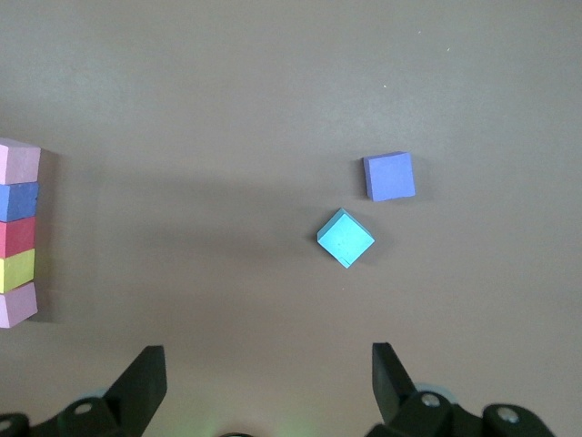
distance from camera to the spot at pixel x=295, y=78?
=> 0.533 meters
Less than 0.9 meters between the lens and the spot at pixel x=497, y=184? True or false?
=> true
